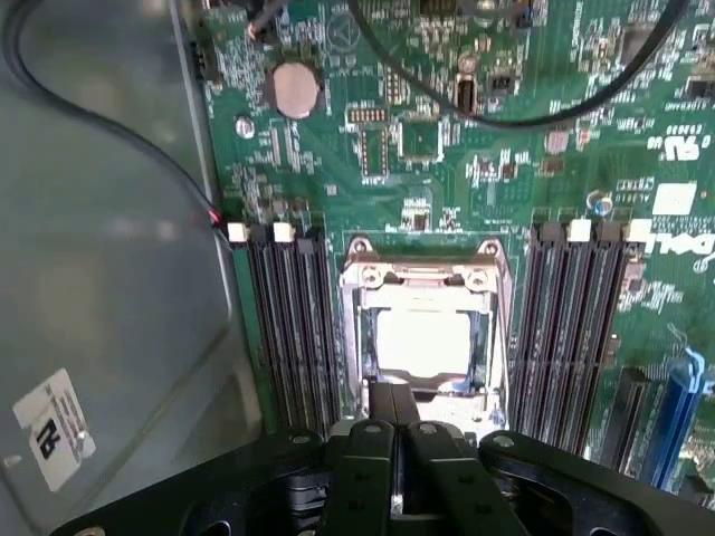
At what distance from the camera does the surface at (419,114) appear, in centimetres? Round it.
approx. 17 centimetres
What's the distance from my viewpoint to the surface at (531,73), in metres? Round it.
approx. 0.16 metres
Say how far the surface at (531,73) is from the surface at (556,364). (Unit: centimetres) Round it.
approx. 13 centimetres
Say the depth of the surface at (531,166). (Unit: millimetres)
approx. 172 millimetres
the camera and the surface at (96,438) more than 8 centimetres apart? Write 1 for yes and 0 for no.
1
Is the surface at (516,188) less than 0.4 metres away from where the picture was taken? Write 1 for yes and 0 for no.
1
